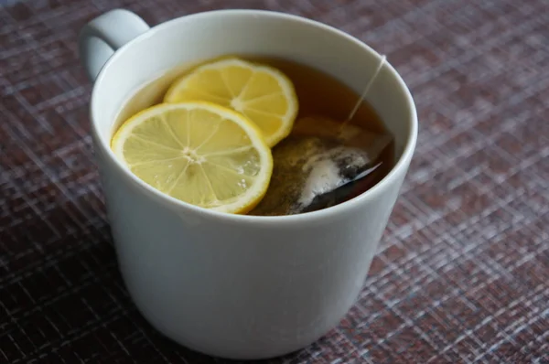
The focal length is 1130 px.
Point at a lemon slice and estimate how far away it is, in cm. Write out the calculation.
Pixel: (198, 155)
Edge pixels: (117, 131), (269, 176)
Span in the image = √((269 − 117)² + (176 − 131)²) = 159 px
Real span ≈ 4.6 cm
Depth = focal length × real span ÷ span in the image = 1130 × 4.6 ÷ 159 = 32.7 cm
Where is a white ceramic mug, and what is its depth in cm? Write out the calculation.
Pixel: (222, 249)
Edge pixels: (195, 16), (277, 353)
Span in the image = √((277 − 195)² + (353 − 16)²) = 347 px
Real span ≈ 9.9 cm
Depth = focal length × real span ÷ span in the image = 1130 × 9.9 ÷ 347 = 32.2 cm
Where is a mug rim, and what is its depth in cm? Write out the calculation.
Pixel: (254, 218)
Edge pixels: (90, 113), (414, 144)
Span in the image = √((414 − 90)² + (144 − 113)²) = 325 px
Real span ≈ 8.6 cm
Depth = focal length × real span ÷ span in the image = 1130 × 8.6 ÷ 325 = 29.9 cm
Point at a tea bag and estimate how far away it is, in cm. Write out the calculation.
Pixel: (325, 164)
Edge pixels: (250, 213), (383, 63)
Span in the image = √((383 − 250)² + (213 − 63)²) = 200 px
Real span ≈ 6.1 cm
Depth = focal length × real span ÷ span in the image = 1130 × 6.1 ÷ 200 = 34.5 cm
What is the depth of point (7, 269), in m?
0.359
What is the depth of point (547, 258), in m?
0.381
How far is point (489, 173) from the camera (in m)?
0.408
